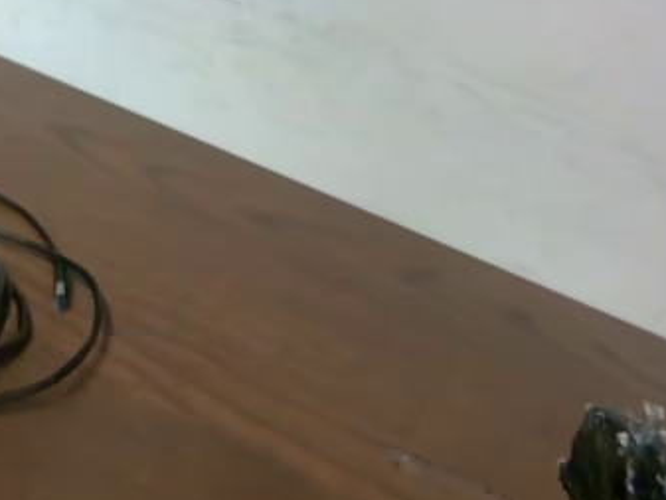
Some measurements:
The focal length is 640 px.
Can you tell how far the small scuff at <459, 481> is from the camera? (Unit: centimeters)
around 36.7 cm
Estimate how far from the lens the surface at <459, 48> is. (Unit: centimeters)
around 56.0 cm
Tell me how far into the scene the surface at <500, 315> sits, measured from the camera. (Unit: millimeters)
around 551 mm
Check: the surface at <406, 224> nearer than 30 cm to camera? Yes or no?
no
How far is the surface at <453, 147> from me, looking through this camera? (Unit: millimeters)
around 595 mm
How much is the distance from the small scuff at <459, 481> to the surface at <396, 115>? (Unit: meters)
around 0.336 m
